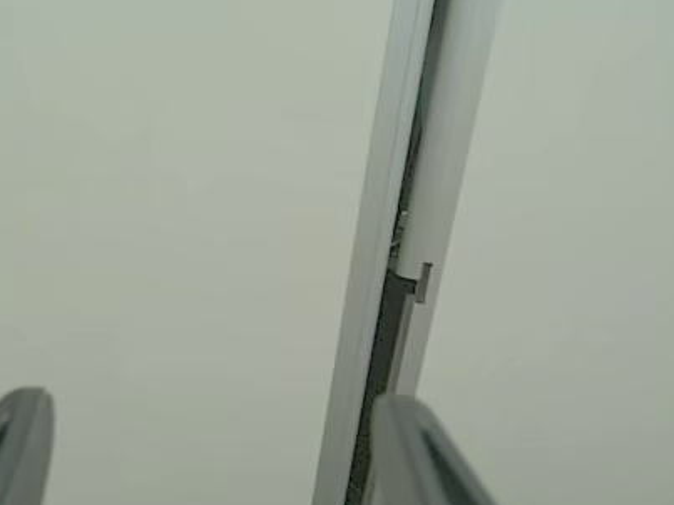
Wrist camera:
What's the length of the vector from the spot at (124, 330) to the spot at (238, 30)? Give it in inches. 9.5in
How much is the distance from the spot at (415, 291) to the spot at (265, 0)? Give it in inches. 10.0in
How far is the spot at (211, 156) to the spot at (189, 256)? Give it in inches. 3.1in
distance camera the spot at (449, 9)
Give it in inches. 25.8in
